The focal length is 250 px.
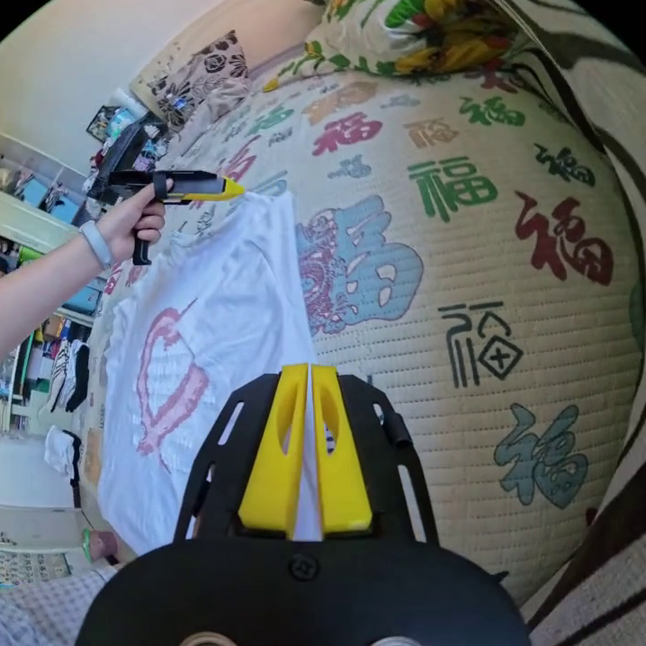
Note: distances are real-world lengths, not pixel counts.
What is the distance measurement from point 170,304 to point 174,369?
0.397 ft

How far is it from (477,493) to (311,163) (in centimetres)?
41.1

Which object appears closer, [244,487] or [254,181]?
[244,487]

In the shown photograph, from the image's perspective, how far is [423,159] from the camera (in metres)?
0.250

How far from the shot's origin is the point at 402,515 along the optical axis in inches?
1.99

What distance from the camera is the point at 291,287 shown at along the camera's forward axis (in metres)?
0.255

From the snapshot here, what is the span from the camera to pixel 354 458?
6.8 centimetres

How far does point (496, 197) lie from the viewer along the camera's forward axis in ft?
0.654

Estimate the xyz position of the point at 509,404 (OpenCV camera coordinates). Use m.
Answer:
(0.129, 0.049, 0.140)

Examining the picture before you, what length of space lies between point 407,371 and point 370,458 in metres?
0.121

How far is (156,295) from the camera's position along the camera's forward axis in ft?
1.339

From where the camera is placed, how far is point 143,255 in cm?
28.9

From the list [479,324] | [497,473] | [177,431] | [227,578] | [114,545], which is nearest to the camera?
[227,578]

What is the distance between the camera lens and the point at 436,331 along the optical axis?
0.181 meters

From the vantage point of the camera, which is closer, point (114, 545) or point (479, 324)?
point (479, 324)

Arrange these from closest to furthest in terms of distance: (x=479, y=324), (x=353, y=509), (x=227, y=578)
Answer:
(x=227, y=578)
(x=353, y=509)
(x=479, y=324)

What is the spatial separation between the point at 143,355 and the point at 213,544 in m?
0.432

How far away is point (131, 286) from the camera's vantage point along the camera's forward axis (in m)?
0.542

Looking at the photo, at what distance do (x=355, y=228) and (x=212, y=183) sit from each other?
20.3 centimetres

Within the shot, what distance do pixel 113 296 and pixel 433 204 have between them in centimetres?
84.2

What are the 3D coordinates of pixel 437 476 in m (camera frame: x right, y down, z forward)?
(0.081, 0.101, 0.141)

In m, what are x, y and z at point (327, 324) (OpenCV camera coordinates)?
(0.004, 0.001, 0.221)

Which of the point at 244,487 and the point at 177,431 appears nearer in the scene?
the point at 244,487
